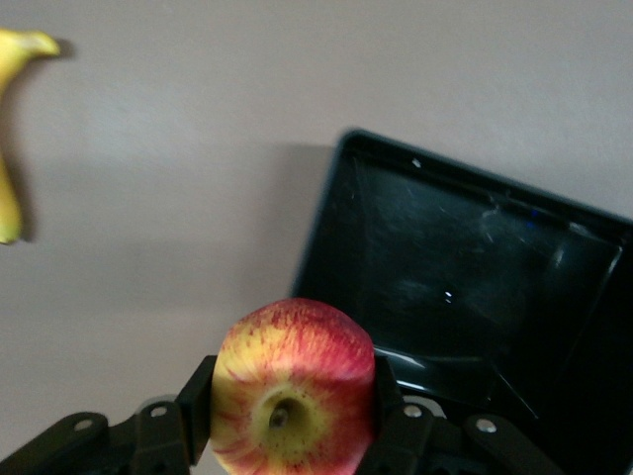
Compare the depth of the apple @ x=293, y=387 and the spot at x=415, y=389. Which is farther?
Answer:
The spot at x=415, y=389.
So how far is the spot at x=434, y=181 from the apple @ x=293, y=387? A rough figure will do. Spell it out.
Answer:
Twenty-eight centimetres.
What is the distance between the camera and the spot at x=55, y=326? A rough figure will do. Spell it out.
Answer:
Forty centimetres.
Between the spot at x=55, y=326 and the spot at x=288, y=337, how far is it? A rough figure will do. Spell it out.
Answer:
Thirty-eight centimetres.
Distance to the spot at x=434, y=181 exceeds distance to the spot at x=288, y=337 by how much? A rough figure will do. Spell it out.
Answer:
Twenty-three centimetres.
